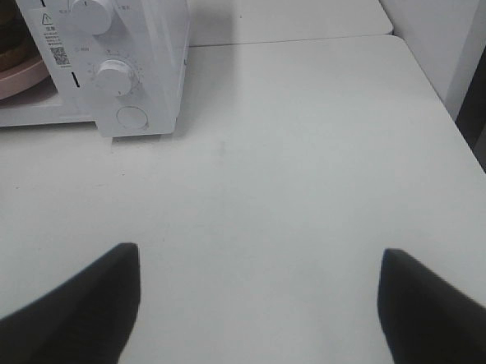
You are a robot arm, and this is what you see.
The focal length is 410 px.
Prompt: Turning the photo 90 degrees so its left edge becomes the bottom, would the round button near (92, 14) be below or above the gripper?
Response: below

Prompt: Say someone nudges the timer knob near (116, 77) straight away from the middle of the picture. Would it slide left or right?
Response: left

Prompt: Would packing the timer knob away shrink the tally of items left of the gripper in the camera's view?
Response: yes

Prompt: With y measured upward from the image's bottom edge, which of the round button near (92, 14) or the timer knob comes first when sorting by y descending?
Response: the round button

